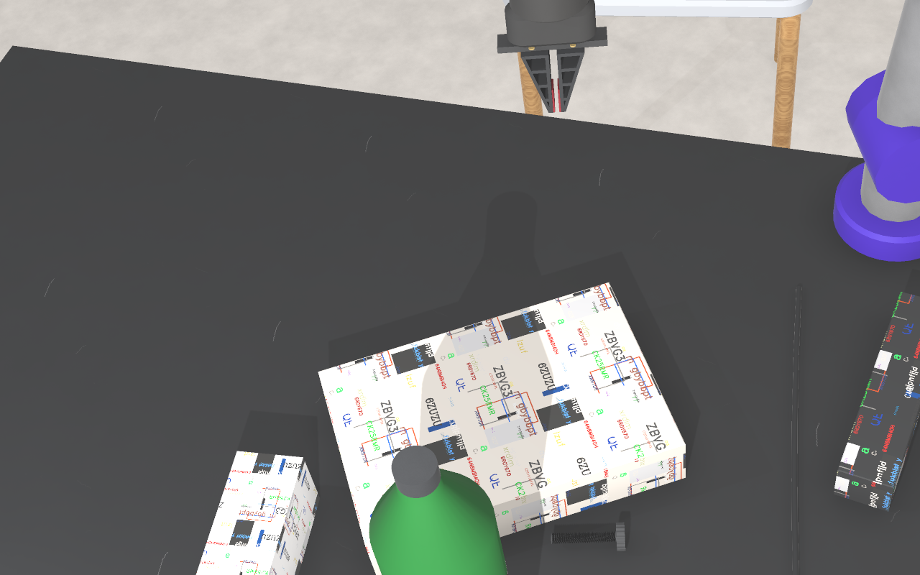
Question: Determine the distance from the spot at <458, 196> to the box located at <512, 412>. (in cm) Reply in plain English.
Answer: Straight-line distance, the spot at <458, 196> to the box located at <512, 412>: 33 centimeters.

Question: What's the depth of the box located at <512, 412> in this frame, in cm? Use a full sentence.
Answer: The camera sees the box located at <512, 412> at a depth of 120 centimeters.

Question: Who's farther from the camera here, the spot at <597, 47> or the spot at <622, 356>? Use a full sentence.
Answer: Between the spot at <622, 356> and the spot at <597, 47>, the one that lies farther from the camera is the spot at <597, 47>.

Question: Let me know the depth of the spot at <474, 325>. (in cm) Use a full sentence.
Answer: The range from the camera to the spot at <474, 325> is 127 centimeters.

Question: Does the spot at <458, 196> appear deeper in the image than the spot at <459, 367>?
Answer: Yes

